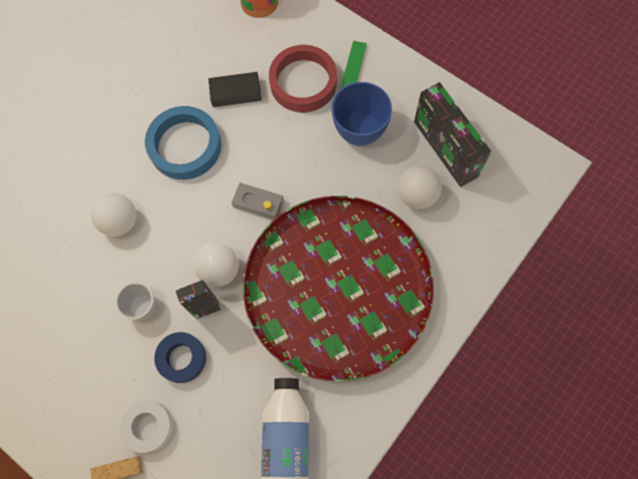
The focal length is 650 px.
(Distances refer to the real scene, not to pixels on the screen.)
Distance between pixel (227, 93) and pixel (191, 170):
0.13 m
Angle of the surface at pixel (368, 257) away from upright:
90°
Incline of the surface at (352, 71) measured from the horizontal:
1°
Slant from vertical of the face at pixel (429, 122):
0°
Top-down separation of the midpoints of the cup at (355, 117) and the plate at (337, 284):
0.23 m
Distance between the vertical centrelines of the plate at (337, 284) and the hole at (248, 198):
0.17 m
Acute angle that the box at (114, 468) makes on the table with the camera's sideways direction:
14°
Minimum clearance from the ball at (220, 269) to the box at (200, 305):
0.01 m
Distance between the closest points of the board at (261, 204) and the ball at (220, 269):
0.06 m
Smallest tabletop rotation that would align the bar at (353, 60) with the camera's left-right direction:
76°
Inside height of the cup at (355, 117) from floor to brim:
0.06 m
